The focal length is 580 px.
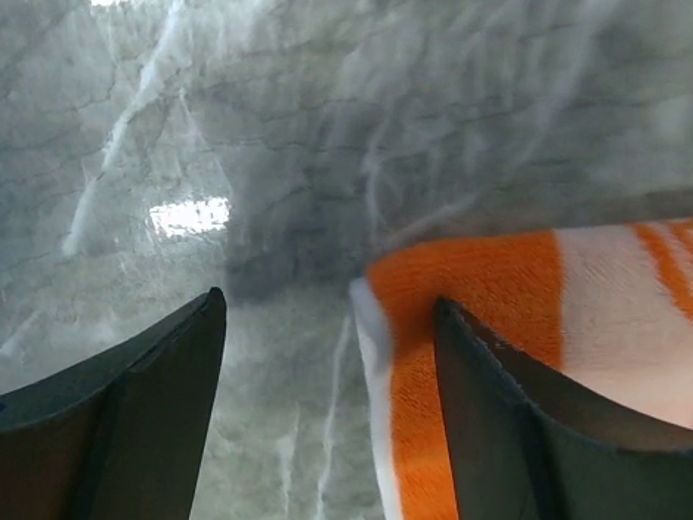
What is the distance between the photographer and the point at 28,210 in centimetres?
15.1

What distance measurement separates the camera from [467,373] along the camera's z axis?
0.357ft

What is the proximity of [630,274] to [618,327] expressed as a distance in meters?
0.014

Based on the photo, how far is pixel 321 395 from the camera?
0.574ft

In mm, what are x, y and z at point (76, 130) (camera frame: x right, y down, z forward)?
(-66, -32, 140)

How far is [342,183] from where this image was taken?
0.471 ft

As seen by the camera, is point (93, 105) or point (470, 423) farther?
point (93, 105)

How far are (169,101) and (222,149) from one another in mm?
17

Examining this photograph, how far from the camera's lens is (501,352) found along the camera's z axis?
4.11 inches

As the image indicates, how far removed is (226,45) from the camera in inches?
5.09

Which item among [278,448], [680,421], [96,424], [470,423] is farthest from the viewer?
[278,448]

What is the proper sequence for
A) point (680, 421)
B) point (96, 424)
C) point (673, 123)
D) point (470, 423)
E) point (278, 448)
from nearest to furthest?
point (96, 424), point (470, 423), point (673, 123), point (680, 421), point (278, 448)

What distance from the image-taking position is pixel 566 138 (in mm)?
135

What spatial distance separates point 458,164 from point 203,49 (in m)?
0.066

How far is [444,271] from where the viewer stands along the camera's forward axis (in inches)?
5.77

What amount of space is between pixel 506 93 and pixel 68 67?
102 millimetres

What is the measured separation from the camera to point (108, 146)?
5.59 inches

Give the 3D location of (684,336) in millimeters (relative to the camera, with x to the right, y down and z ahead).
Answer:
(86, 19, 146)

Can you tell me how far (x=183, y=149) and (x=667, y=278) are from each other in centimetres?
12.3

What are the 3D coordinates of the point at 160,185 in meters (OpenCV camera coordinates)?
(-0.047, -0.019, 0.146)

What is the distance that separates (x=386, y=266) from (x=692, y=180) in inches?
3.06

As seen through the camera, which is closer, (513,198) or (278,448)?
(513,198)

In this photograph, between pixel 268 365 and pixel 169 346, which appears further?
pixel 268 365
